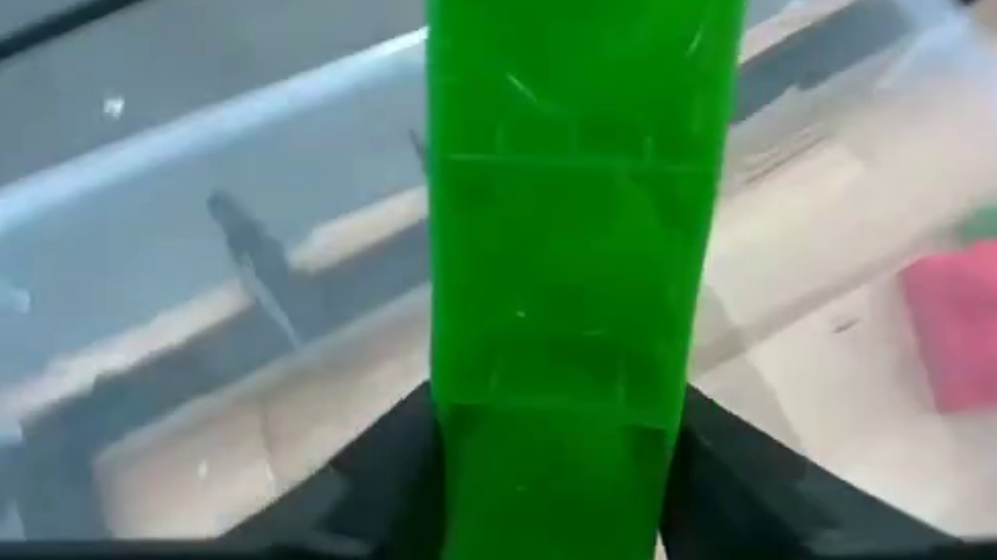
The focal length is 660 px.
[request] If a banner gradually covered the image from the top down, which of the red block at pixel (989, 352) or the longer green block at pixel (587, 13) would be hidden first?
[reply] The longer green block.
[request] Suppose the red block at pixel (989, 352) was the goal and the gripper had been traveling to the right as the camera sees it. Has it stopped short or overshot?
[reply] Stopped short.
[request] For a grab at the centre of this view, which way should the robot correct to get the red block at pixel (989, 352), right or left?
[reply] Right.
